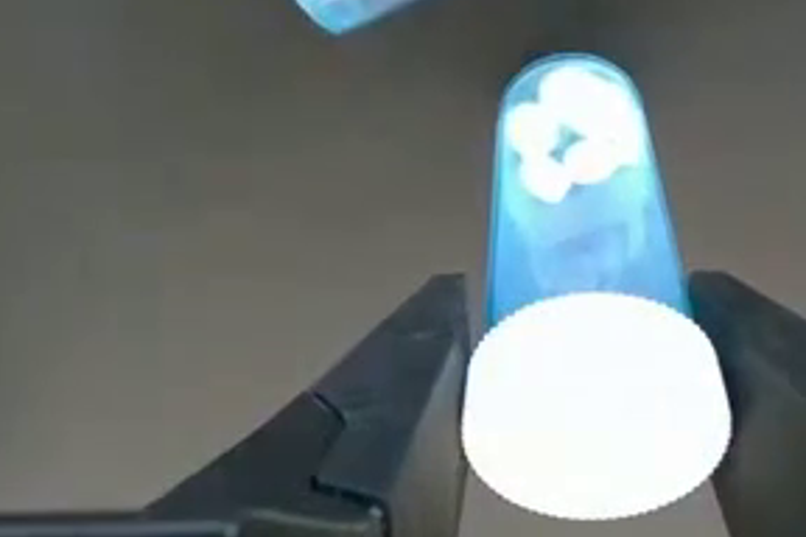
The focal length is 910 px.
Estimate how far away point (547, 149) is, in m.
0.118
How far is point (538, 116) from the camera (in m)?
0.127
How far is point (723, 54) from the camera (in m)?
0.141
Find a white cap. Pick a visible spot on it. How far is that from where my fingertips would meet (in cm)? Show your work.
Where the fingertips would meet: at (603, 324), depth ≈ 10.9 cm
White cap: at (597, 412), depth ≈ 8.7 cm
Forward = object depth - fingertip depth = 8.7 - 10.9 = -2.2 cm
Right of the fingertips ≈ -0.3 cm
Down from the fingertips ≈ 0.5 cm
Distance = √(forward² + right² + down²) = √((-2.2)² + (-0.3)² + 0.5²) = 2.3 cm
